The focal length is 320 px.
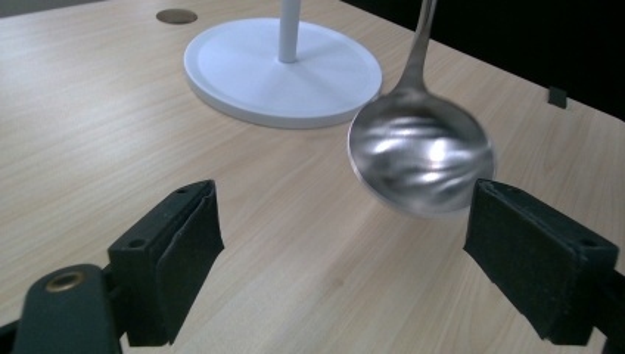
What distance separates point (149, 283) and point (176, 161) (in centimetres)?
19.3

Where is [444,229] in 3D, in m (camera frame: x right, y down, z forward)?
(0.094, 0.037, 0.229)

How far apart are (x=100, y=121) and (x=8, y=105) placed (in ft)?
0.25

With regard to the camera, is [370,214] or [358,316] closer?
[358,316]

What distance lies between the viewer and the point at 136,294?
64 mm

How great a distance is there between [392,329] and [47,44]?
409 millimetres

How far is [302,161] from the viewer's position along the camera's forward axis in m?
0.26

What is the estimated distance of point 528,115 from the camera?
13.56 inches

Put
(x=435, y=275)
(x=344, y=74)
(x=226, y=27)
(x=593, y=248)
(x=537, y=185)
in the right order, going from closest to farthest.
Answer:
(x=593, y=248), (x=435, y=275), (x=537, y=185), (x=344, y=74), (x=226, y=27)

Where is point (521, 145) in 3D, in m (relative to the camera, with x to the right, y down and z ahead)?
(0.201, -0.031, 0.307)

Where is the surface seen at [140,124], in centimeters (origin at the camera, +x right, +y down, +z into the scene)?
(-14.1, -4.3, 26.2)

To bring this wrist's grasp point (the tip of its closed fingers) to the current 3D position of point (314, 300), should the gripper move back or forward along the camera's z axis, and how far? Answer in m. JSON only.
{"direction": "forward", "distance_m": 0.070}

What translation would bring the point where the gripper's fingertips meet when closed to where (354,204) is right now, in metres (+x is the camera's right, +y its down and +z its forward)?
(0.021, 0.012, 0.121)

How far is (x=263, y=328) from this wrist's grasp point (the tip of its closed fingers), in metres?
0.10

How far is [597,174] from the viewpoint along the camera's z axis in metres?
0.29

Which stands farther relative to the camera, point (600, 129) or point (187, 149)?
point (600, 129)

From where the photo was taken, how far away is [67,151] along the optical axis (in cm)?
23.3

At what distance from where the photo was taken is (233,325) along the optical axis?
16.9 cm

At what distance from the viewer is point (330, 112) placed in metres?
0.28

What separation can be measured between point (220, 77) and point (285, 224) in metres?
0.17

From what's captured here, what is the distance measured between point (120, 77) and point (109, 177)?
5.11 inches

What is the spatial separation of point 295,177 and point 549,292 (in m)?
0.19

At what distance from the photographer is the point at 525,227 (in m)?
0.08

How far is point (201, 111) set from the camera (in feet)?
0.93

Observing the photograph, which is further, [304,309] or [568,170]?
[568,170]

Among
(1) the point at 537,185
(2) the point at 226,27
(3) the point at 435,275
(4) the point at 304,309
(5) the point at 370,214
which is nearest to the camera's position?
(4) the point at 304,309

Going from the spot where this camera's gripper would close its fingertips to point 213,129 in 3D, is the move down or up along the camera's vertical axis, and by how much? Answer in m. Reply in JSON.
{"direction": "up", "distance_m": 0.048}
